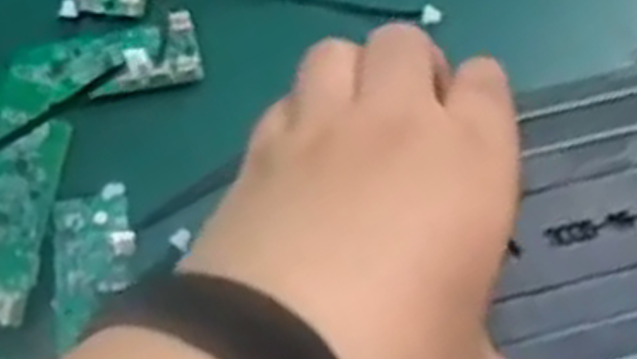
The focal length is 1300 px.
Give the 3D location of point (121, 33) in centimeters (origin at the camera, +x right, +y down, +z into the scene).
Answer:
(-6.5, -4.8, 42.4)

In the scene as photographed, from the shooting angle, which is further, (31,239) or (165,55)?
(165,55)

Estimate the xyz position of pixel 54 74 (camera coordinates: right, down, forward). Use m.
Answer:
(-0.085, -0.034, 0.415)

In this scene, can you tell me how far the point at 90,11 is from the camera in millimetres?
429

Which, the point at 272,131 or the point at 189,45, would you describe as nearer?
the point at 272,131

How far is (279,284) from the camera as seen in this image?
11.30 inches

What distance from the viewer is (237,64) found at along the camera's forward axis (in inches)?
16.80

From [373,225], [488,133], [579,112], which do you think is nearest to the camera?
[373,225]

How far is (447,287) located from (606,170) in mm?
110

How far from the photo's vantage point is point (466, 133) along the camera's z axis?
0.344 m

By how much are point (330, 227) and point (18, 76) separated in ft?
0.521

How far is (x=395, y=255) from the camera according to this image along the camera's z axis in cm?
30.0

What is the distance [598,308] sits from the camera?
1.249 feet

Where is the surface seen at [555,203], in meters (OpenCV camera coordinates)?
(0.072, 0.007, 0.394)

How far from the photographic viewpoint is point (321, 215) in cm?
30.2

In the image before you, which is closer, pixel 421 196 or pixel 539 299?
pixel 421 196

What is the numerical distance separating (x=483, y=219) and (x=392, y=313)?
5.1cm

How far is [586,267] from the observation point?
38.6cm

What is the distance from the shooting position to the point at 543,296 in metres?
0.381

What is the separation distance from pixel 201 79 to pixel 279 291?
0.150m

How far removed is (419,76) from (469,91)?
0.58 inches

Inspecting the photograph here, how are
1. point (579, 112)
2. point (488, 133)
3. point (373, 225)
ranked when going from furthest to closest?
1. point (579, 112)
2. point (488, 133)
3. point (373, 225)

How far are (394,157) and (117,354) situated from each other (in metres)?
0.090
